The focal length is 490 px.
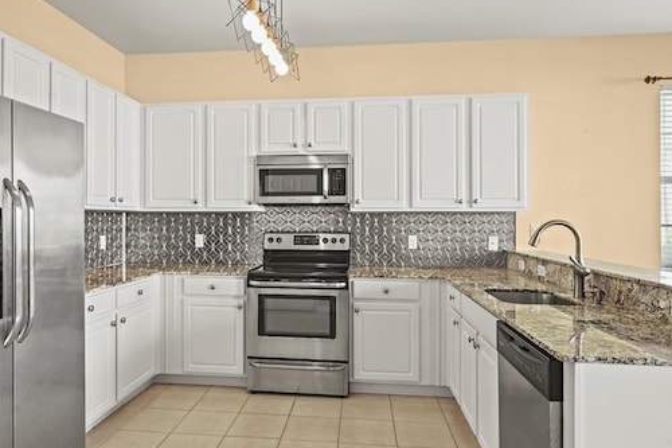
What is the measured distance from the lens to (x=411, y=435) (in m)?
2.94

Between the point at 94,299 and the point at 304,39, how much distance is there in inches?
103

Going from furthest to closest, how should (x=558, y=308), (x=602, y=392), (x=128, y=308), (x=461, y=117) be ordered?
(x=461, y=117) > (x=128, y=308) > (x=558, y=308) > (x=602, y=392)

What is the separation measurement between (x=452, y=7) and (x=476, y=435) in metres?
2.80

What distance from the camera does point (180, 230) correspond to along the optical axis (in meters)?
4.28

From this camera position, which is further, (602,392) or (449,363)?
(449,363)

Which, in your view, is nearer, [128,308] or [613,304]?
[613,304]

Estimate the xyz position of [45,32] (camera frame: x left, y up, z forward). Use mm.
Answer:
(2011, 1319, 3267)

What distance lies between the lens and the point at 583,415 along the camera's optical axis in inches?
60.5

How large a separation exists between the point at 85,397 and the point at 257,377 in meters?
1.35

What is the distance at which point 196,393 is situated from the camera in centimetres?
355

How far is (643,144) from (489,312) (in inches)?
107

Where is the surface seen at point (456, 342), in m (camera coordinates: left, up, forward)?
(-0.77, -0.76, 3.22)

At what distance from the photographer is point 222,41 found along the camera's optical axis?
407cm

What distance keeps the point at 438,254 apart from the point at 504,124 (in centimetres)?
114

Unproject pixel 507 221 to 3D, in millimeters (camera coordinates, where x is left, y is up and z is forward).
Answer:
(-1402, 21, 4152)

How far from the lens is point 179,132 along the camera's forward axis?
3918 millimetres

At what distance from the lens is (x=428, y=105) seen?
3.81 metres

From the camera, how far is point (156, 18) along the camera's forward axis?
11.8 ft

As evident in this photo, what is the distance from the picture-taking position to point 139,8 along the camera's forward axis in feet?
11.2

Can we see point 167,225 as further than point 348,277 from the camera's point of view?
Yes

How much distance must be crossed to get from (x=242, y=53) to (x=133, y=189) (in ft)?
5.04

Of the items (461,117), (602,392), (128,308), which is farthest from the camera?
(461,117)
